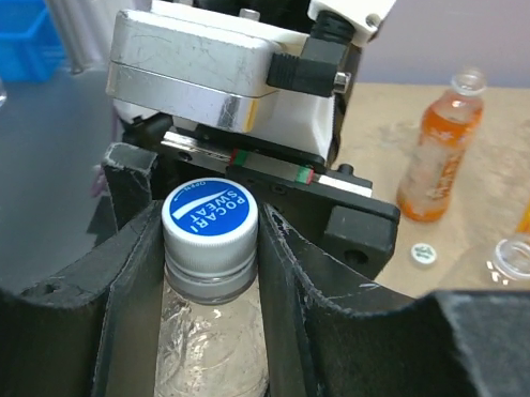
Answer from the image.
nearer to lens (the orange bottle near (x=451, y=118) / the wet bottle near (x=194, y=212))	the wet bottle
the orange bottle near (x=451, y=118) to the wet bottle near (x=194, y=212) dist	40.3 centimetres
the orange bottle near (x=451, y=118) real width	4.7 centimetres
